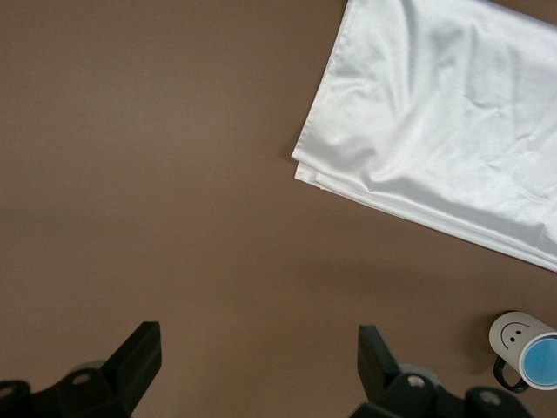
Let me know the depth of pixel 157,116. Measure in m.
Its depth is about 0.536 m.
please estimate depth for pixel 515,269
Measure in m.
Somewhere near 0.574 m.
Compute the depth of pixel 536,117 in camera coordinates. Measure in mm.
I'd estimate 539 mm.
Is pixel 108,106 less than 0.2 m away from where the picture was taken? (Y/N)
N
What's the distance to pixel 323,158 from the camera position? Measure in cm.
That's 53.5 cm.
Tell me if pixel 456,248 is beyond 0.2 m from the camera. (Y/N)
Y
